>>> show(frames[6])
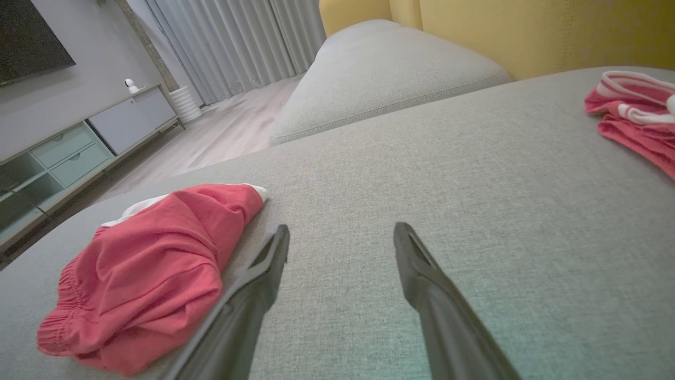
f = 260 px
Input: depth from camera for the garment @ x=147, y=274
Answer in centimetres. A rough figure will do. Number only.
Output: 16
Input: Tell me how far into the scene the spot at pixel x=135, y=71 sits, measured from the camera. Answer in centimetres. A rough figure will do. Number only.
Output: 265
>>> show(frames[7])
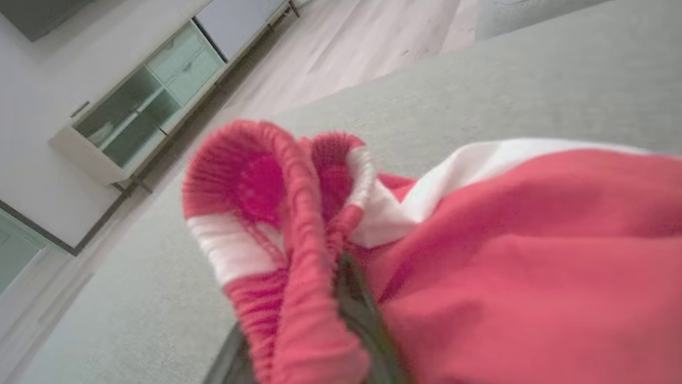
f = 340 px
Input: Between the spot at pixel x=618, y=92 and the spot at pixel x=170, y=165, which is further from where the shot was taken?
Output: spot at pixel x=170, y=165
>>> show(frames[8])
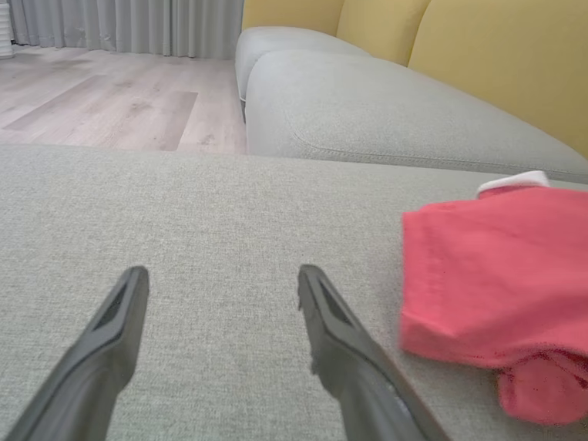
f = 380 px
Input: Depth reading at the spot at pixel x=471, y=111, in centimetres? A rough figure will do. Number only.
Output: 83
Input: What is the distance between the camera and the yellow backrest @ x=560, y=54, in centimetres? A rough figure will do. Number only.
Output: 91
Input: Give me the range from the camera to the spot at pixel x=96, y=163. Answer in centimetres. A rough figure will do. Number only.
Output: 35
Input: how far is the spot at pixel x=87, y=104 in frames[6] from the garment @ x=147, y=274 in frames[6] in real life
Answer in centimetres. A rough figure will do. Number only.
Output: 296
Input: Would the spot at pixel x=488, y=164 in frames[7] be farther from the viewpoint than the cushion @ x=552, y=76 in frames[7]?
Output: no
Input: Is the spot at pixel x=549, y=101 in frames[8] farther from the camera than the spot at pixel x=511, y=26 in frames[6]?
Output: yes
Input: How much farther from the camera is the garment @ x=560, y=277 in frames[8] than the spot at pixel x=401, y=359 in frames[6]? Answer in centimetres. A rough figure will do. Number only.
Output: 5
